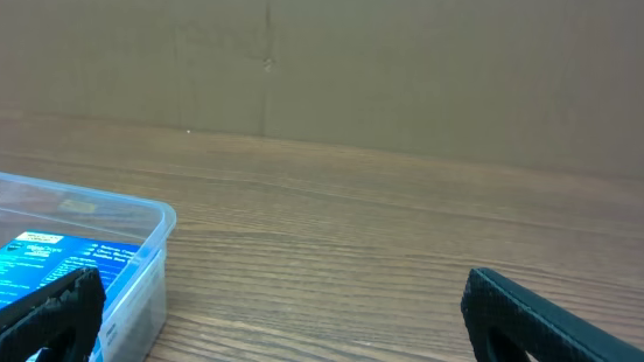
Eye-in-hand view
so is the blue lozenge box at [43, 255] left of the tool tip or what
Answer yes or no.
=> yes
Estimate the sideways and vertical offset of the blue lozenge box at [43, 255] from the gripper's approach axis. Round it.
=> 0.17 metres to the left, 0.11 metres down
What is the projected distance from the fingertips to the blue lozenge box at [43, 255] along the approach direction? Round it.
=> 0.14 metres
